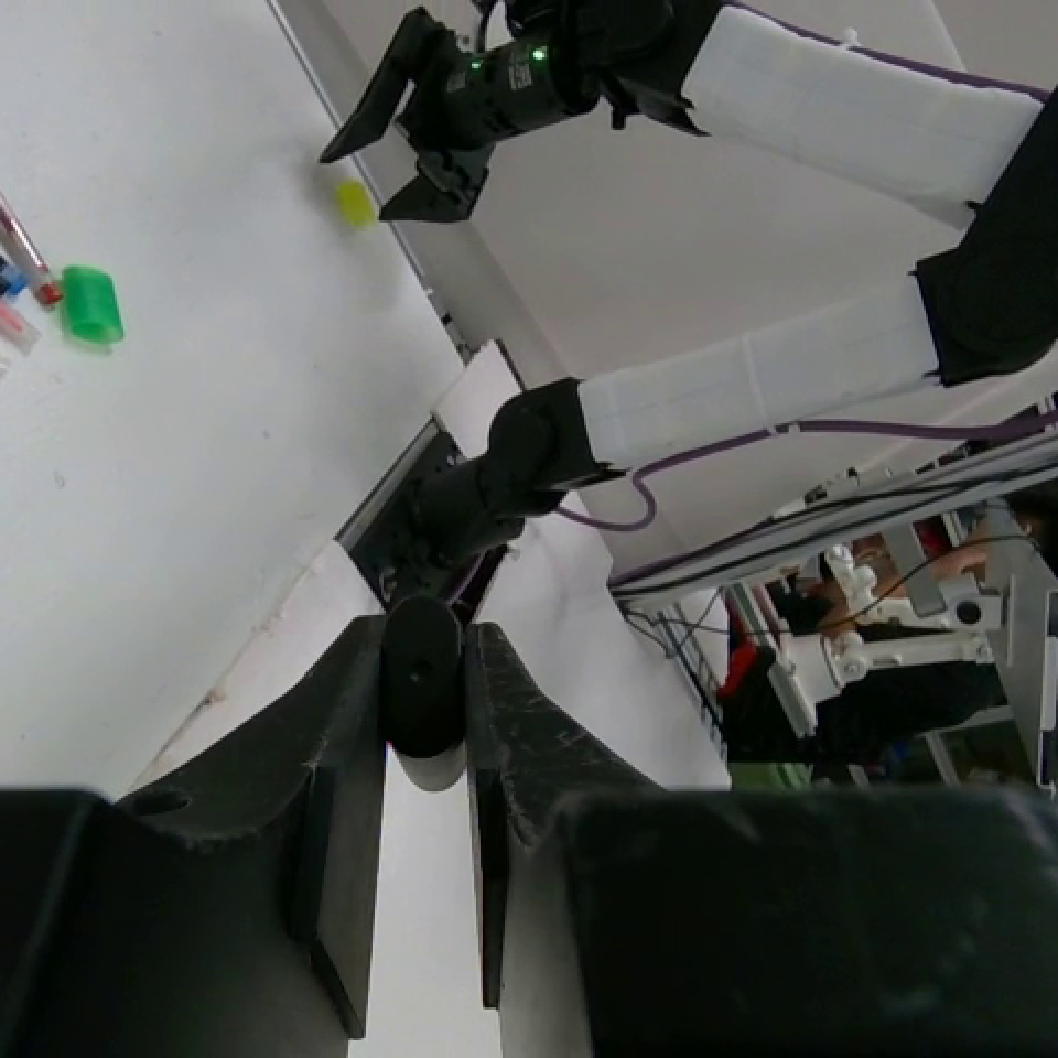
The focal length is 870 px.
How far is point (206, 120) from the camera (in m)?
0.55
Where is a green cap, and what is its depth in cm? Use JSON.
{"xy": [89, 292], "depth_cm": 40.3}
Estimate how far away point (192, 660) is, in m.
0.40
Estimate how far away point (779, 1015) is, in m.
0.03
